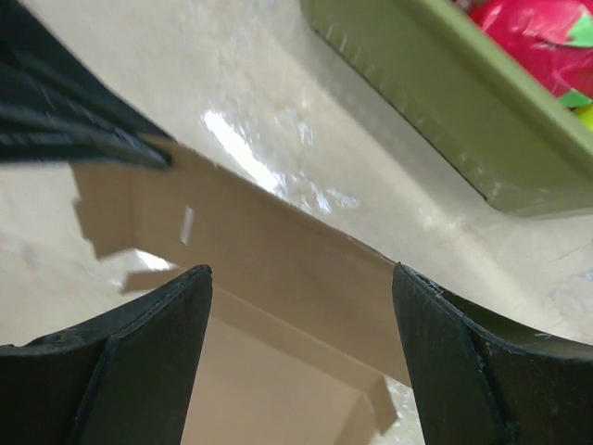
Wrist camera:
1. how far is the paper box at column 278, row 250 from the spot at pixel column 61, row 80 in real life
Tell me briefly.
133 millimetres or so.
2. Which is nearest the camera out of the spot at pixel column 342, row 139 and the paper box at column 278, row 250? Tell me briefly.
The paper box at column 278, row 250 is closest.
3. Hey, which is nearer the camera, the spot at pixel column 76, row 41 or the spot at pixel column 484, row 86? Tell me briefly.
The closer one is the spot at pixel column 484, row 86.
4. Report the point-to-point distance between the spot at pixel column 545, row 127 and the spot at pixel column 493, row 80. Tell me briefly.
It comes to 37 millimetres.
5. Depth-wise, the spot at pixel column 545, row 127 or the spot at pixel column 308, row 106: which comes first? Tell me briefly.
The spot at pixel column 545, row 127 is in front.
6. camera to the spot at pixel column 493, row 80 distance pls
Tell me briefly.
Depth: 195 millimetres.
